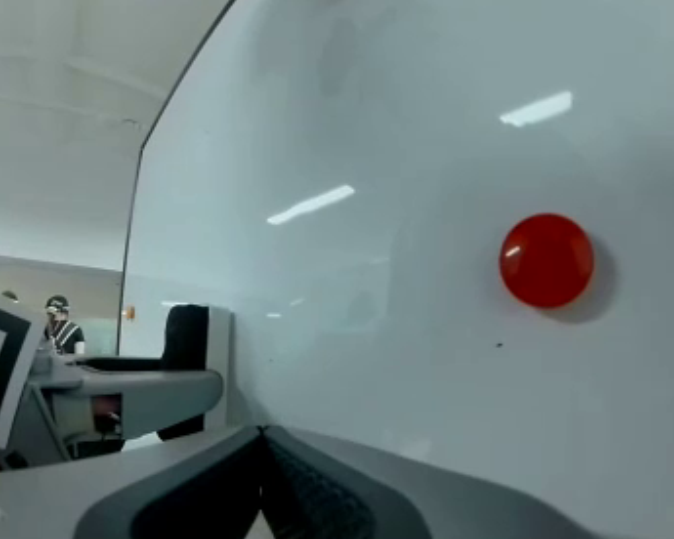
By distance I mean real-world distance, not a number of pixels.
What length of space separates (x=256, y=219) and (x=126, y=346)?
439 mm

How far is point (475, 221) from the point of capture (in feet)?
0.371

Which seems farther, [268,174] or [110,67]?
[110,67]

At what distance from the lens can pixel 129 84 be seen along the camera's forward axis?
2.215 meters

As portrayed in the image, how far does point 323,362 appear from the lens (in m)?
0.149

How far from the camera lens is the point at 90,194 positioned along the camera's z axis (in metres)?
2.863

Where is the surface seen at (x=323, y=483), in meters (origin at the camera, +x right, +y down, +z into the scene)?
(-0.001, 0.056, 0.068)

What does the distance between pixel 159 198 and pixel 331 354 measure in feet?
1.357

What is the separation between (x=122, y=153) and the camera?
2.964 metres

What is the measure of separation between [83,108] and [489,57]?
150.69 inches

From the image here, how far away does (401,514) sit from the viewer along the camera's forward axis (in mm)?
53

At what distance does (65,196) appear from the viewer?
2659 millimetres

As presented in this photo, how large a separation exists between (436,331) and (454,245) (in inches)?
1.34

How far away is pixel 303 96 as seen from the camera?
0.638ft

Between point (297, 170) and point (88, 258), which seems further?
point (88, 258)

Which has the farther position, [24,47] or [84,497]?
[24,47]

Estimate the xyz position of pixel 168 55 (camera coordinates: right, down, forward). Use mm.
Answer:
(-1431, -2033, 2085)

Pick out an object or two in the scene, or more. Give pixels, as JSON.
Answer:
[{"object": "red magnet", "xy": [544, 258]}]
